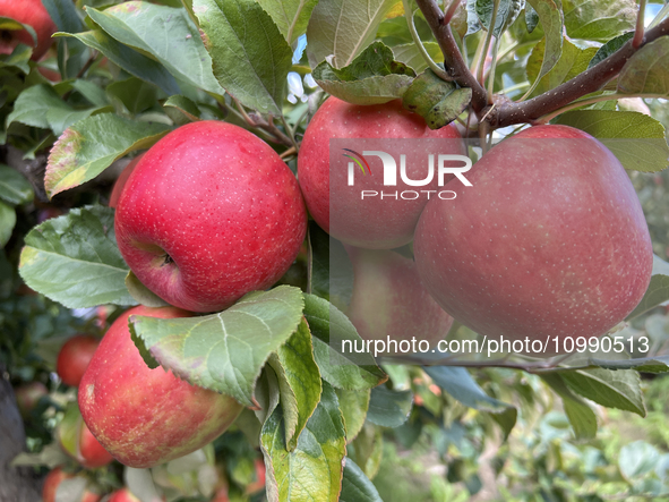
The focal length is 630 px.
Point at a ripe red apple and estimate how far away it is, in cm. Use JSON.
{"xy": [539, 241], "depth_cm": 21.8}
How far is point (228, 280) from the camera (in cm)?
25.7
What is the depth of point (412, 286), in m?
0.307
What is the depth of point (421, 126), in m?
0.241
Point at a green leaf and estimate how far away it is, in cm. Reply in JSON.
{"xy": [225, 340], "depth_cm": 21.7}
